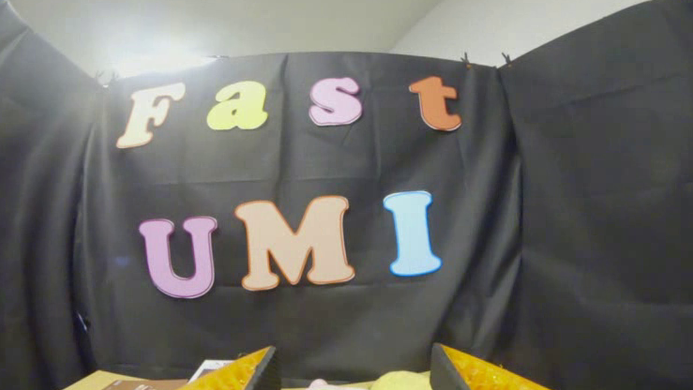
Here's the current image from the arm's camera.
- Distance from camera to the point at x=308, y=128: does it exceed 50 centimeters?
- Yes.
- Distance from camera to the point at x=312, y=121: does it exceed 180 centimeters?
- No.
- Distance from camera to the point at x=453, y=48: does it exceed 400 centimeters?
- No.
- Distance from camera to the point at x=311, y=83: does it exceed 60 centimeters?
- Yes.
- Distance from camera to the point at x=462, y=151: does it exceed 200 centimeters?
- No.
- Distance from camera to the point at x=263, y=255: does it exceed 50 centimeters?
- Yes.
